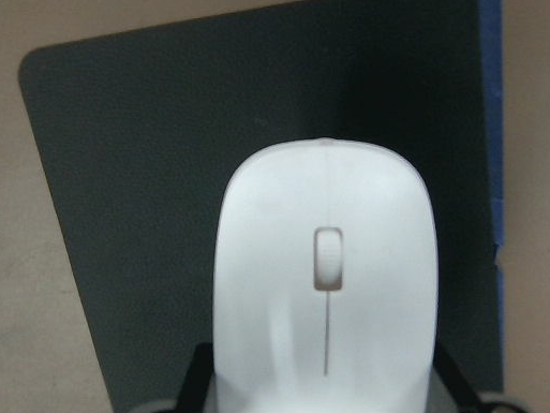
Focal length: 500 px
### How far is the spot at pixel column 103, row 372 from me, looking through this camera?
Close to 21.2 centimeters.

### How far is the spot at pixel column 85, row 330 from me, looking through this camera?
Close to 20.7 centimeters.

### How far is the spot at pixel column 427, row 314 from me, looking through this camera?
Close to 13.2 centimeters.

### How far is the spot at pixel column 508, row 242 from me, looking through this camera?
Close to 19.0 centimeters.

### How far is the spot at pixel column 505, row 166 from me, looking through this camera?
Close to 18.2 centimeters.

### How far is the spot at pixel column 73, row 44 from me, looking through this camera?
Close to 17.5 centimeters.

